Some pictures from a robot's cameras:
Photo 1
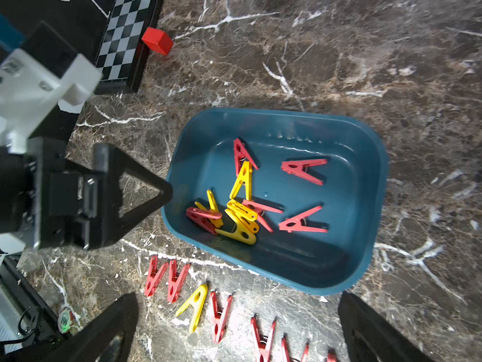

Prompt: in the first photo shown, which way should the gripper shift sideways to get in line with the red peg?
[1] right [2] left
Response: 2

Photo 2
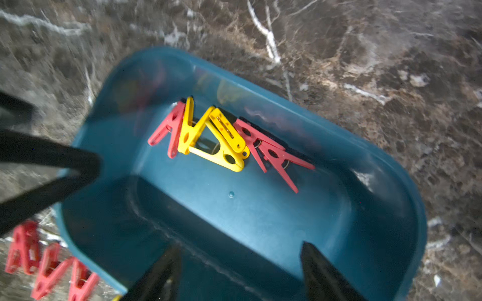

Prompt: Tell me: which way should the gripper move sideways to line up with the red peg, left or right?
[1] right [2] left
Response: 2

